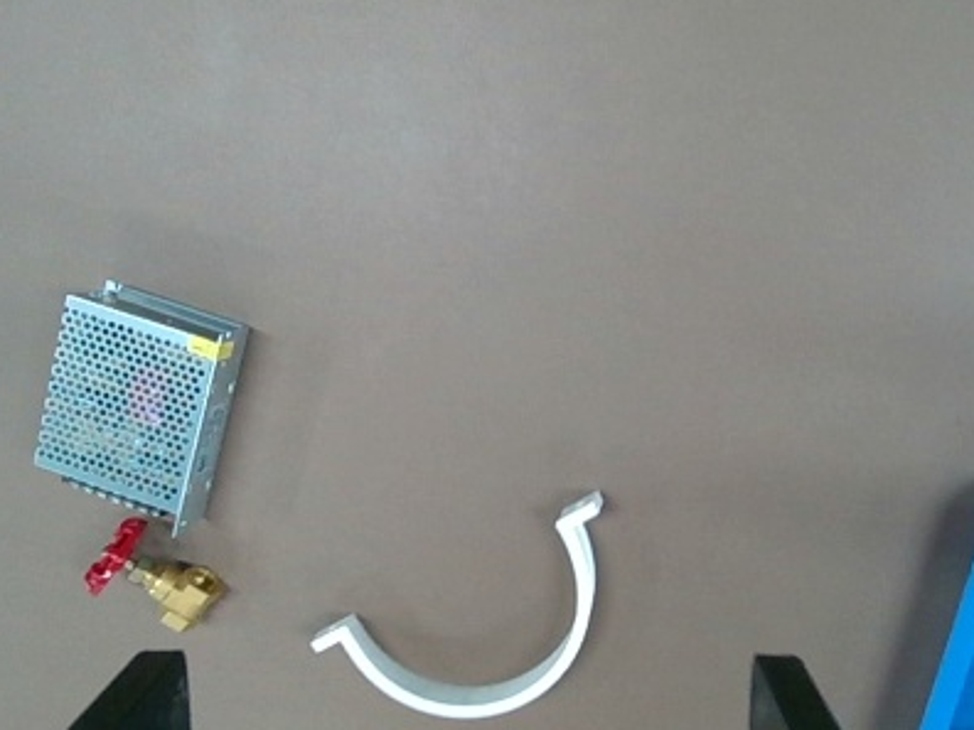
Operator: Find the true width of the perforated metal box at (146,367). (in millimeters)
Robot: 106 mm.
